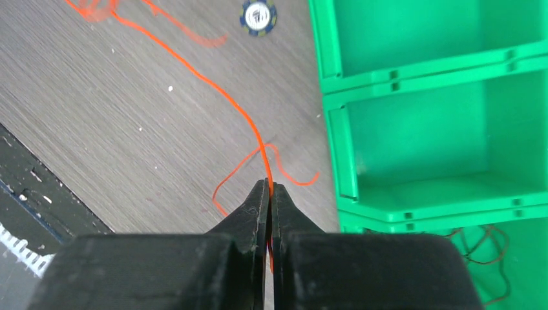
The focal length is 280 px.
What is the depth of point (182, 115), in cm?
32.8
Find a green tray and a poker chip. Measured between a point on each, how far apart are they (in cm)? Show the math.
Green tray: pixel (440, 148), depth ≈ 30.4 cm
Poker chip: pixel (257, 13), depth ≈ 30.1 cm
Gap in the image plane ≈ 24.8 cm
Depth gap = 30.4 − 30.1 = 0.3 cm
Distance = √(gap in the image plane² + depth gap²) = √(24.8² + 0.3²) = 24.8 cm
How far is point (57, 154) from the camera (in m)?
0.351
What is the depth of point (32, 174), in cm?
35.8
